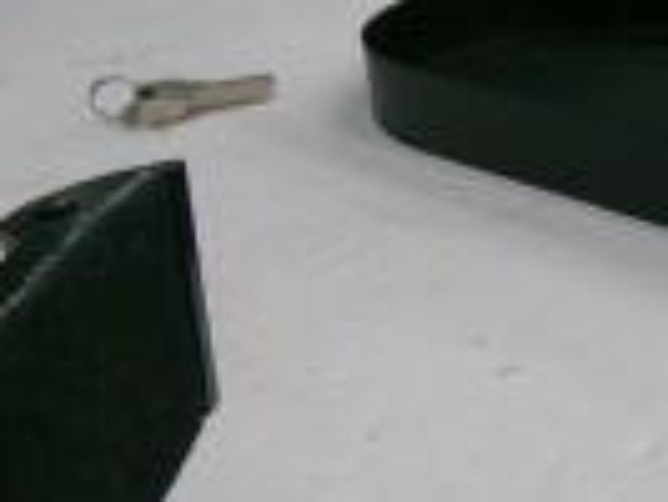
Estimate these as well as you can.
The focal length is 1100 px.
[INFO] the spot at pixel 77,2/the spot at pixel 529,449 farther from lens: the spot at pixel 77,2
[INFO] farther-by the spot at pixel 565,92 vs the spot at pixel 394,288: 11.6 centimeters
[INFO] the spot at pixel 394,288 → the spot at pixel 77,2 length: 42.6 centimeters
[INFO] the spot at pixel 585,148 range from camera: 30.5 centimeters
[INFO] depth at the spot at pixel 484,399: 23.8 centimeters
